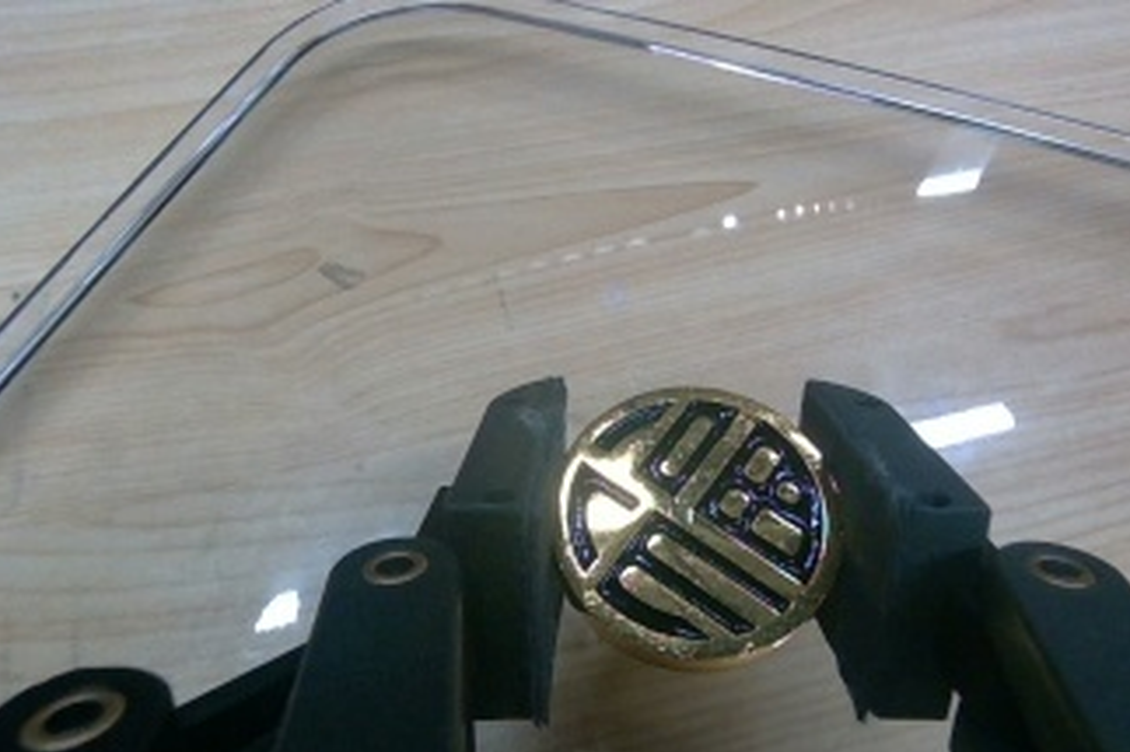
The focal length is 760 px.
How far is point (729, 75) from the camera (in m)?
0.199
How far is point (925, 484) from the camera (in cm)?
7.7
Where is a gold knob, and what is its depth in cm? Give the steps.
Position in the image: (697, 550)
Edge pixels: (699, 389), (699, 666)
Size in the image = 666 − 389 = 277 px
Physical size ≈ 3.1 cm
Depth = focal length × physical size ÷ size in the image = 760 × 3.1 ÷ 277 = 8.5 cm
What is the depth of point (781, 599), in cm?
7.7
